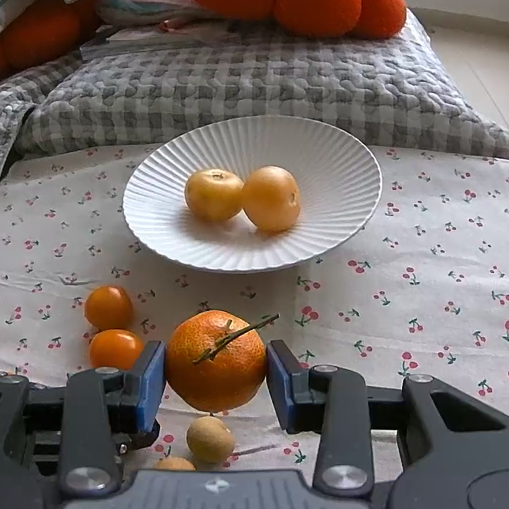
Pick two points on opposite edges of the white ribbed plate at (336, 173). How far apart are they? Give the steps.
Actual size ≈ 20.8 cm
Edges: (124, 212), (381, 176)
Size in pixels = √((381 - 124)² + (212 - 176)²) = 260 px
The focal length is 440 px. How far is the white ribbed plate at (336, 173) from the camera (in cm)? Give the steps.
Distance from the camera = focal length × actual size / size in pixels = 440 × 20.8 / 260 = 35.2 cm
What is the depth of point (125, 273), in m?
0.354
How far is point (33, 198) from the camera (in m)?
0.460
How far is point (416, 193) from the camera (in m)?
0.376
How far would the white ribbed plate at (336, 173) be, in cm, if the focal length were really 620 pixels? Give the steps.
Distance from the camera = focal length × actual size / size in pixels = 620 × 20.8 / 260 = 49.6 cm
